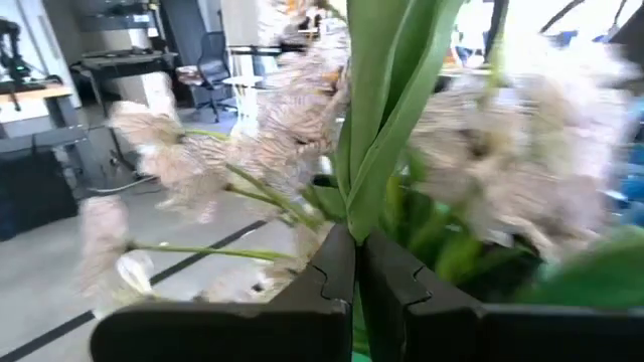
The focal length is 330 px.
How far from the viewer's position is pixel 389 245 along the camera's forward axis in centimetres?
8.8

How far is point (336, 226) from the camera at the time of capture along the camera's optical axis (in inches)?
4.10

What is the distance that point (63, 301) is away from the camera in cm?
155.7

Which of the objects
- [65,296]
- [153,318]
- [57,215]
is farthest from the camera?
[57,215]

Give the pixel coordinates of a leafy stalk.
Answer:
(388, 110)

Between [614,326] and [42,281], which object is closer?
[614,326]

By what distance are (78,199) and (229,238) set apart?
1.389 meters

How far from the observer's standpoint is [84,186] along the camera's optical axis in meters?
2.599

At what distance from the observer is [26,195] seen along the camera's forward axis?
2.184 meters

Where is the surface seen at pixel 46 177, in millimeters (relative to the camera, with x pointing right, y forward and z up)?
(-1948, 2258, 47)

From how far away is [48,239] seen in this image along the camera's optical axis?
2009mm

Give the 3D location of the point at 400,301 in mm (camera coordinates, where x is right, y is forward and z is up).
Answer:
(14, 61, -22)

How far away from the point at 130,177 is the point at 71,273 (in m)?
1.135

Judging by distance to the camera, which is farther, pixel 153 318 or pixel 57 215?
pixel 57 215

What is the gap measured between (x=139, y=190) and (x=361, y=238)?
2830 mm

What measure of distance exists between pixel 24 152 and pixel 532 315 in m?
2.973

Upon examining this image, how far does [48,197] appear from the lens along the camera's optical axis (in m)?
2.263

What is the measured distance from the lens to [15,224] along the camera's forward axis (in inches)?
84.17
